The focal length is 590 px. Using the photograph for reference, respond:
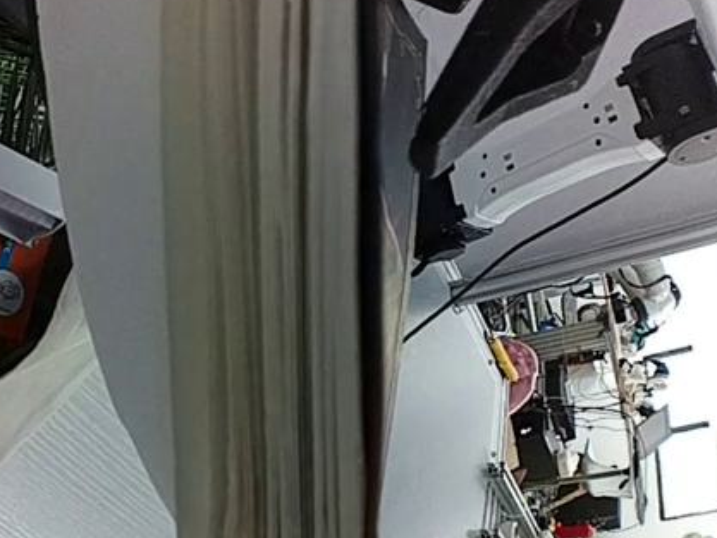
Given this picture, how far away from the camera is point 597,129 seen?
440 mm

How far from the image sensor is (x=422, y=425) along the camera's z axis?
27.92 inches

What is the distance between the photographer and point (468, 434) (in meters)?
0.85

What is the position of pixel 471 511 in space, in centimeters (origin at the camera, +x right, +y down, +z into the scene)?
(17.4, 35.3, 80.5)

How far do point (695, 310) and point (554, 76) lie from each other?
5.41m

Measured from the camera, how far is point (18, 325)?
0.24 metres

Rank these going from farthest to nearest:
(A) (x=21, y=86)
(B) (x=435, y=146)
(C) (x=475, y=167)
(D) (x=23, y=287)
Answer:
(C) (x=475, y=167), (D) (x=23, y=287), (A) (x=21, y=86), (B) (x=435, y=146)

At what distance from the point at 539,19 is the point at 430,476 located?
0.67 meters

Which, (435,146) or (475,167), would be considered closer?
(435,146)

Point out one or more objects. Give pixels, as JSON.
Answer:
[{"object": "page block", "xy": [269, 322]}]

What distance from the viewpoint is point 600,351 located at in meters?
3.20

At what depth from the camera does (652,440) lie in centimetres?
244.0

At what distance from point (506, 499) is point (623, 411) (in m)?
2.09

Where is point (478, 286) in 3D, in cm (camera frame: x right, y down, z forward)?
(18.8, 2.6, 90.2)

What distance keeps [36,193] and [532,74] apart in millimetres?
188

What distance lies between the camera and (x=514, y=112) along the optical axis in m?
0.15

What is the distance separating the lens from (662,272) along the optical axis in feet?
6.38

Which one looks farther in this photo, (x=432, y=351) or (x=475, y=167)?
(x=432, y=351)
